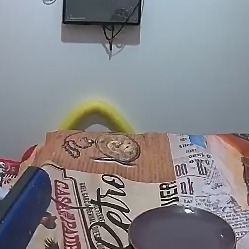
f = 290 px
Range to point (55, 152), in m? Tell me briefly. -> The camera sees point (55, 152) at a depth of 0.762 m.
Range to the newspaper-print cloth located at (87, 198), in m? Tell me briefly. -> The camera sees the newspaper-print cloth located at (87, 198) at a depth of 0.646 m.
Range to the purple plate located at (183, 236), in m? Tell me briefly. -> The camera sees the purple plate located at (183, 236) at a depth of 0.520 m.
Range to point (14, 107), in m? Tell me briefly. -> The camera sees point (14, 107) at a depth of 1.559 m.
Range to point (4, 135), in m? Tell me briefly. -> The camera sees point (4, 135) at a depth of 1.602 m.
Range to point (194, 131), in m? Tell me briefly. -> The camera sees point (194, 131) at a depth of 1.676 m.
